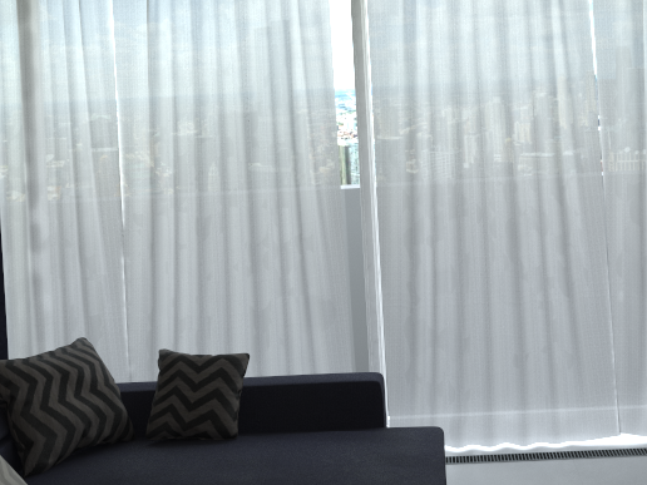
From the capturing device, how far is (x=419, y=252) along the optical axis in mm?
5507

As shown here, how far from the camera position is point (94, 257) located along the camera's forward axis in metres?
5.74

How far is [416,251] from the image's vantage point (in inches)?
216

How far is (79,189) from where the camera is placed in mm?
5649

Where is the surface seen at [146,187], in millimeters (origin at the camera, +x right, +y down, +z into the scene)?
(-897, -284, 5704)

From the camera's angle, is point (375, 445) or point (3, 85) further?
point (3, 85)

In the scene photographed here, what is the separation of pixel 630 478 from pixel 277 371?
1776mm

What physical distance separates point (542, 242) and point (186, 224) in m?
1.78

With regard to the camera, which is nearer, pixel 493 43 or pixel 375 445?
pixel 375 445

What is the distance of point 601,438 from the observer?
554 centimetres

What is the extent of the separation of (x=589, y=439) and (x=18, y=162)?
10.4 ft

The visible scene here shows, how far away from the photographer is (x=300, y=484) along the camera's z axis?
4.30m

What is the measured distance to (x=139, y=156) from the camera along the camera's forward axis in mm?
5670

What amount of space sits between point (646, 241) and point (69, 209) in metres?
2.88

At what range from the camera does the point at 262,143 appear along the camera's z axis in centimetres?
561

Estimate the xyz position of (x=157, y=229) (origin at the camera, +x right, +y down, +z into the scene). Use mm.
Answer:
(-825, -69, 5635)

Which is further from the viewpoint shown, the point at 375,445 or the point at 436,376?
the point at 436,376

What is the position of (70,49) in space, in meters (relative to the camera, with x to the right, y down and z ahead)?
(-1.27, -0.97, 5.57)

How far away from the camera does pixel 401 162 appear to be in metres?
5.50

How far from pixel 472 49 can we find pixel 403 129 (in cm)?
53

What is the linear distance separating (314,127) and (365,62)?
0.43 metres
